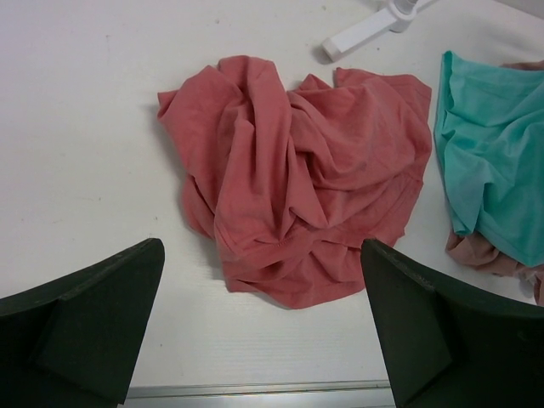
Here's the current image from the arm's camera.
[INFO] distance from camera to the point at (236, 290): 37.5cm
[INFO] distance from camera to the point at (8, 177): 33.6cm
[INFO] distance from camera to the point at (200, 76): 36.9cm
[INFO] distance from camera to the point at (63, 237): 33.8cm
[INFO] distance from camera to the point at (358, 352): 40.4cm
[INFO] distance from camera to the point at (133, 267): 12.1cm
